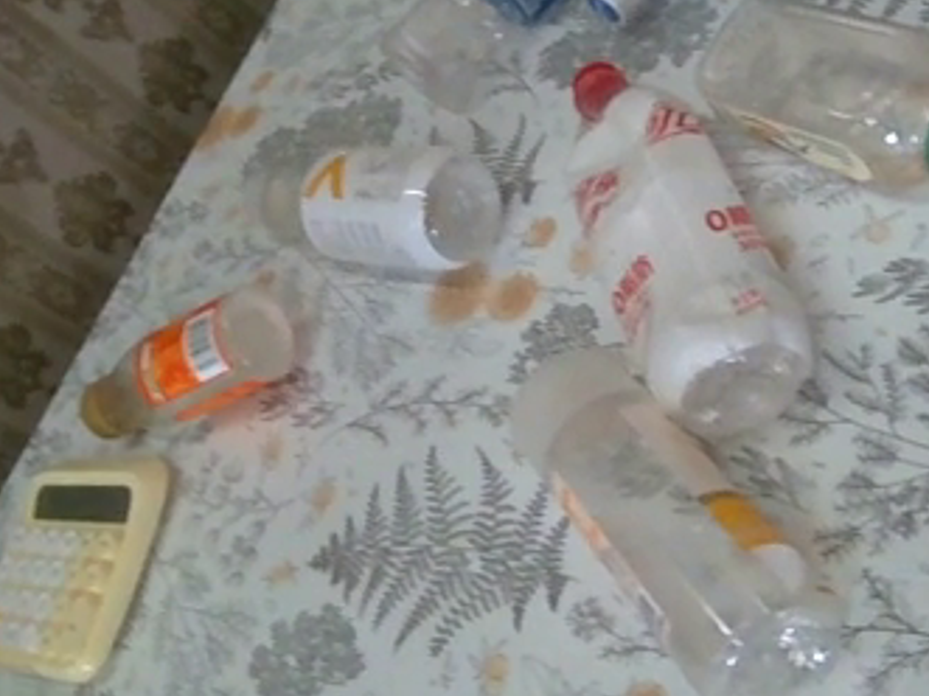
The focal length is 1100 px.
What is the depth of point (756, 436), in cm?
45.0
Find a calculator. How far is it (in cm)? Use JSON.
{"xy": [82, 534], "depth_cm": 64.8}
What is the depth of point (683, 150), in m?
0.499
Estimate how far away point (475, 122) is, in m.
0.678
